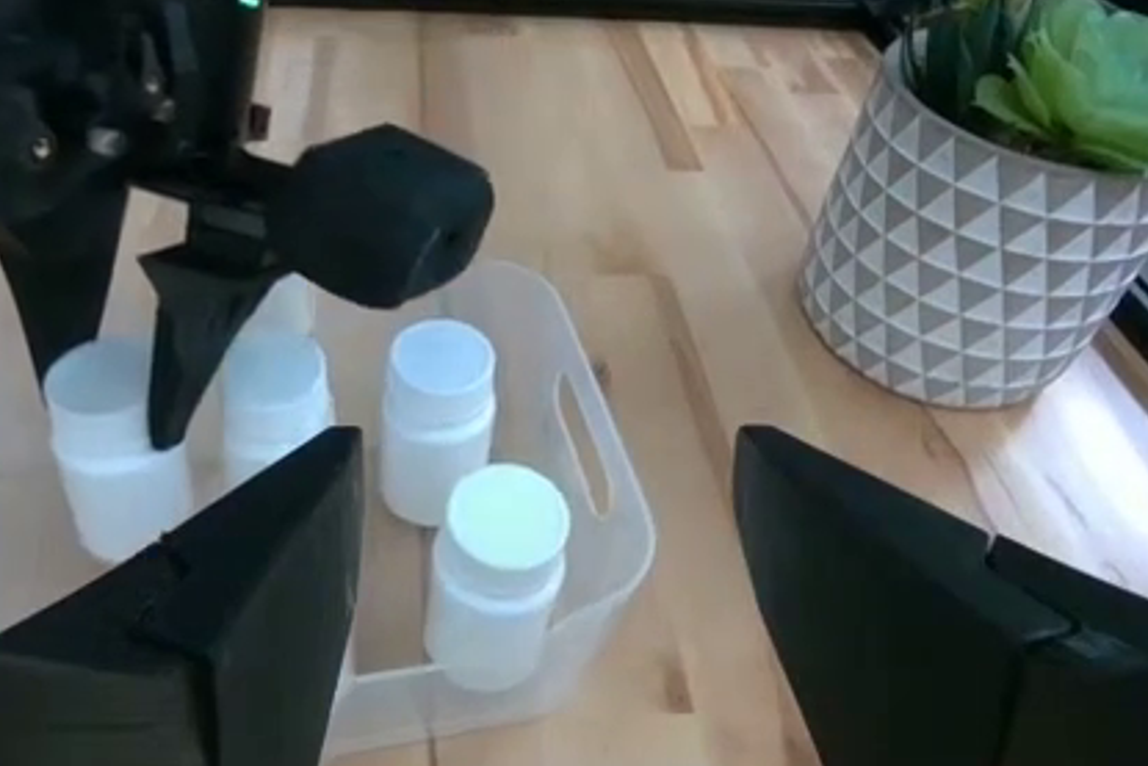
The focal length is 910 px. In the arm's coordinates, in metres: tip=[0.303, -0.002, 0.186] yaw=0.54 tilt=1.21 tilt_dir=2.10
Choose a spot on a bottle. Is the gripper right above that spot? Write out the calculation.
Bottle: pixel (438, 435)
Spot straight below the gripper: below the picture
Offset right in the picture ~ -0.021 m
Offset up in the picture ~ 0.130 m
Picture right, in the arm's axes = (cos(yaw), sin(yaw)) = (cos(0.54), sin(0.54)) = (0.858, 0.514)
Picture up, in the arm's axes = (-sin(yaw), cos(yaw)) = (-0.514, 0.858)
Move = offset right * picture right + offset up * picture up = -0.021 * (0.858, 0.514) + 0.130 * (-0.514, 0.858) = (-0.085, 0.101) m
Goal = tip + move = (0.303, -0.002) + (-0.085, 0.101) = (0.218, 0.099) m
Distance to move = sqrt((-0.085)**2 + 0.101**2) = 0.132 m
Lined up (within 0.02 m)? 0.132 >= 0.02, so no
